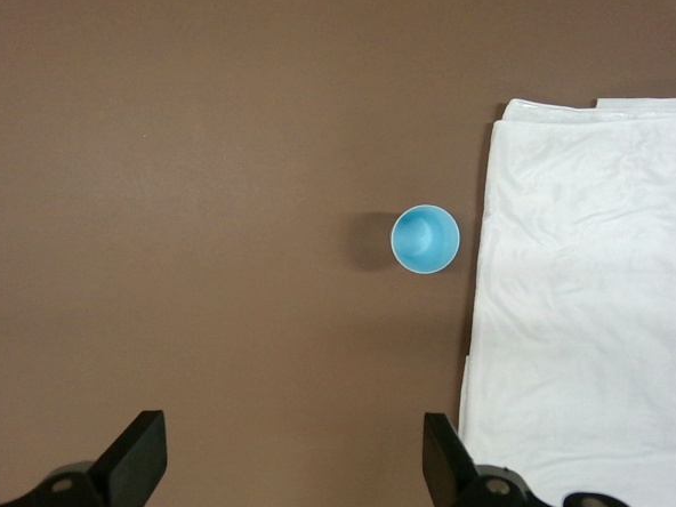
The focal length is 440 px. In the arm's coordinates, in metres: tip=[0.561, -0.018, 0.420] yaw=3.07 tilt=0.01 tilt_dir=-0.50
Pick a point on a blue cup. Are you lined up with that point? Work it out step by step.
Blue cup: at (426, 235)
Where the gripper would land: (318, 295)
Offset right in the picture ≈ 0.140 m
Offset up in the picture ≈ 0.074 m
Picture right, in the arm's axes = (cos(yaw), sin(yaw)) = (cos(3.07), sin(3.07)) = (-0.997, 0.072)
Picture up, in the arm's axes = (-sin(yaw), cos(yaw)) = (-0.072, -0.997)
Move = offset right * picture right + offset up * picture up = 0.140 * (-0.997, 0.072) + 0.074 * (-0.072, -0.997) = (-0.145, -0.064) m
Goal = tip + move = (0.561, -0.018) + (-0.145, -0.064) = (0.416, -0.082) m
Length of the move = sqrt((-0.145)^2 + (-0.064)^2) = 0.158 m
Lined up (within 0.02 m)? 0.158 >= 0.02, so no
